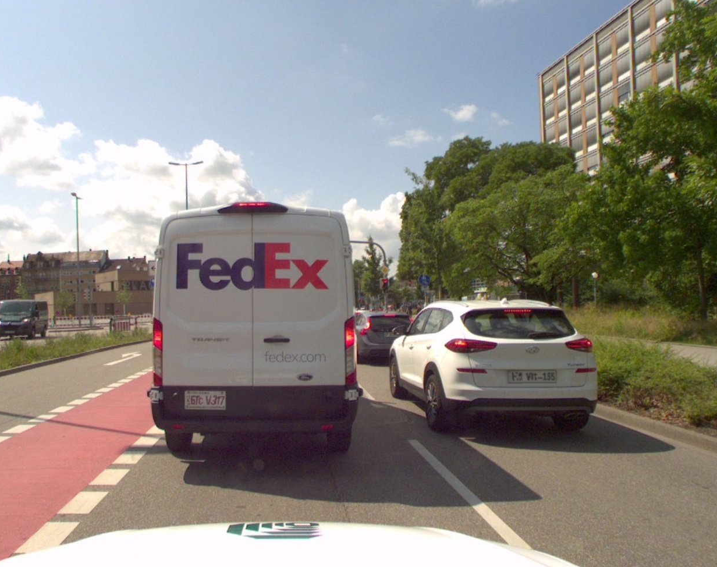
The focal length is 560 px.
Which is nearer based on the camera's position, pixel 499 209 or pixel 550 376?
pixel 550 376

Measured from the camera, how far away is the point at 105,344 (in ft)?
67.9

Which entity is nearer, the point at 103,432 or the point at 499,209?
the point at 103,432

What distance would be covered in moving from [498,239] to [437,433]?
27595 mm

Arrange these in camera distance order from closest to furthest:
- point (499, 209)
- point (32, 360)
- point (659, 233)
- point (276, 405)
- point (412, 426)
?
point (276, 405) < point (412, 426) < point (32, 360) < point (659, 233) < point (499, 209)

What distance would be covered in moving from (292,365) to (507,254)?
3110cm

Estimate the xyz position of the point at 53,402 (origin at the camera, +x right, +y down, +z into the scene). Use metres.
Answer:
(-5.12, 1.96, 8.63)

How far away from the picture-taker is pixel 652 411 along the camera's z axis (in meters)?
8.08

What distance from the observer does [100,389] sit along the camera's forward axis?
10.2 m

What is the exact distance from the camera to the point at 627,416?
8083 mm

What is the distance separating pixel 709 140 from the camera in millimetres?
6898

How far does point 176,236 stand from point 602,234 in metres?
16.8

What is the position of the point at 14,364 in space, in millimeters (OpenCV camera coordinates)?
(-8856, 2049, 13114)

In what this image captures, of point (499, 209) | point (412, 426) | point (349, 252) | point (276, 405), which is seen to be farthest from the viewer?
point (499, 209)

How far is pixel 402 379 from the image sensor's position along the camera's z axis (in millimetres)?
9396

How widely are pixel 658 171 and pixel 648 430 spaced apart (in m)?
12.8

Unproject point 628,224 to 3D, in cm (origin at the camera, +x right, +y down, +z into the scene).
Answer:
(779, -170, 1864)

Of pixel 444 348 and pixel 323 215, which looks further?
pixel 444 348

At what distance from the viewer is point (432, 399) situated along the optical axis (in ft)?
23.5

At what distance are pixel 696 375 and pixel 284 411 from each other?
6256mm

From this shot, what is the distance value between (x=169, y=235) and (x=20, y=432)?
367 cm

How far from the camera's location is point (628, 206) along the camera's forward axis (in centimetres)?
1772

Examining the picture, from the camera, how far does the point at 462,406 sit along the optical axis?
6754 millimetres
